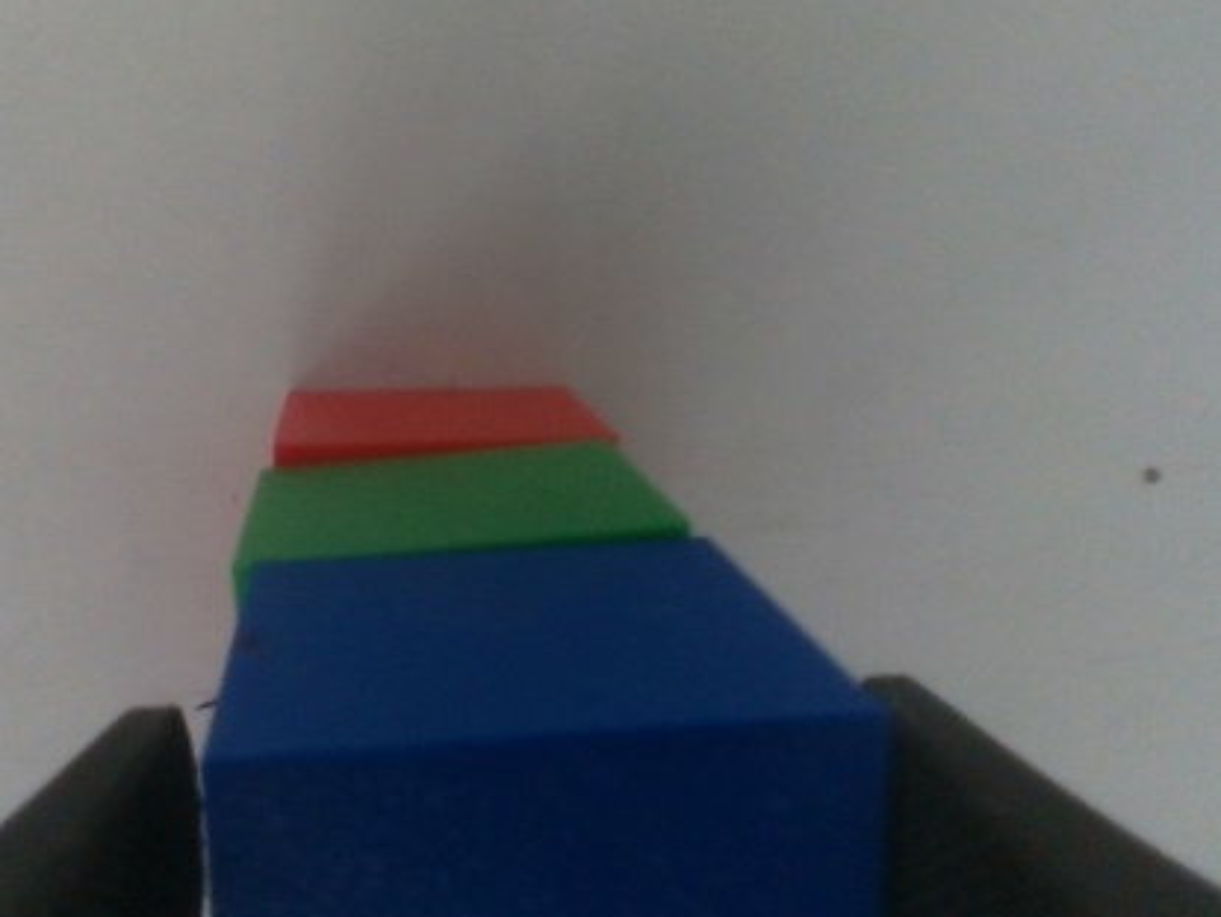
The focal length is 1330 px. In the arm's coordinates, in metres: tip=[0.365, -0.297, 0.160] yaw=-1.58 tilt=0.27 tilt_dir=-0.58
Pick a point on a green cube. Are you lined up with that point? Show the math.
Green cube: pixel (435, 508)
Spot straight below the gripper: (552, 781)
Offset right in the image ≈ -0.003 m
Offset up in the image ≈ 0.012 m
Image right, in the arm's axes = (cos(yaw), sin(yaw)) = (cos(-1.58), sin(-1.58)) = (-0.009, -1.000)
Image up, in the arm's axes = (-sin(yaw), cos(yaw)) = (1.000, -0.009)
Move = offset right * image right + offset up * image up = -0.003 * (-0.009, -1.000) + 0.012 * (1.000, -0.009) = (0.012, 0.003) m
Goal = tip + move = (0.365, -0.297) + (0.012, 0.003) = (0.377, -0.294) m
Length of the move = sqrt(0.012^2 + 0.003^2) = 0.012 m
Lined up (within 0.02 m)? 0.012 < 0.02, so yes
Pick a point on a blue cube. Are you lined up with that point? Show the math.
Blue cube: pixel (541, 791)
Spot straight below the gripper: (552, 781)
Offset right in the image ≈ -0.002 m
Offset up in the image ≈ 0.001 m
Image right, in the arm's axes = (cos(yaw), sin(yaw)) = (cos(-1.58), sin(-1.58)) = (-0.009, -1.000)
Image up, in the arm's axes = (-sin(yaw), cos(yaw)) = (1.000, -0.009)
Move = offset right * image right + offset up * image up = -0.002 * (-0.009, -1.000) + 0.001 * (1.000, -0.009) = (0.001, 0.002) m
Goal = tip + move = (0.365, -0.297) + (0.001, 0.002) = (0.366, -0.295) m
Length of the move = sqrt(0.001^2 + 0.002^2) = 0.002 m
Lined up (within 0.02 m)? 0.002 < 0.02, so yes
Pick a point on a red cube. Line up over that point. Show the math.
Red cube: pixel (435, 417)
Spot straight below the gripper: (552, 781)
Offset right in the image ≈ 0.001 m
Offset up in the image ≈ 0.020 m
Image right, in the arm's axes = (cos(yaw), sin(yaw)) = (cos(-1.58), sin(-1.58)) = (-0.009, -1.000)
Image up, in the arm's axes = (-sin(yaw), cos(yaw)) = (1.000, -0.009)
Move = offset right * image right + offset up * image up = 0.001 * (-0.009, -1.000) + 0.020 * (1.000, -0.009) = (0.020, -0.001) m
Goal = tip + move = (0.365, -0.297) + (0.020, -0.001) = (0.385, -0.298) m
Length of the move = sqrt(0.020^2 + (-0.001)^2) = 0.02002 m
Lined up before moving (within 0.02 m)? 0.02002 >= 0.02, so no
